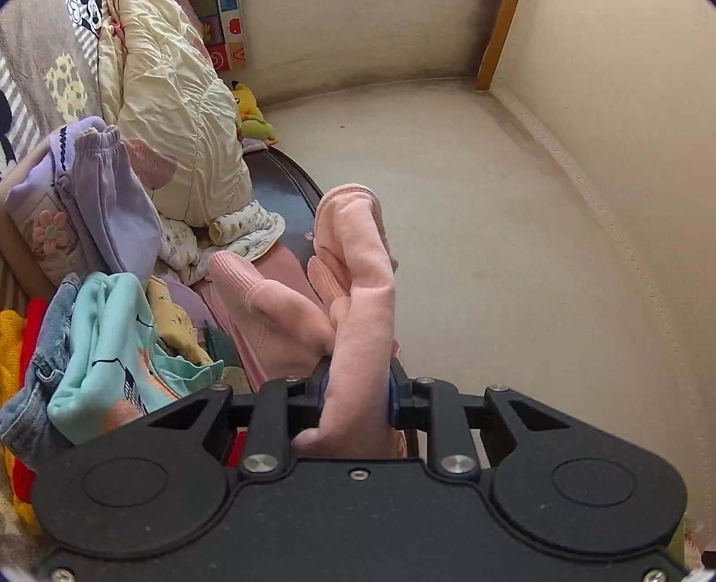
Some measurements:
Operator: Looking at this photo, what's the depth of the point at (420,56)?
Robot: 171 centimetres.
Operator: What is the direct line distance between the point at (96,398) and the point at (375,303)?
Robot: 18 centimetres.
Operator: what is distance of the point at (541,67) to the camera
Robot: 139 centimetres.
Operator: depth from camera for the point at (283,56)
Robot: 142 centimetres.
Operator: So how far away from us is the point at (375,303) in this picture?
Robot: 12 centimetres.
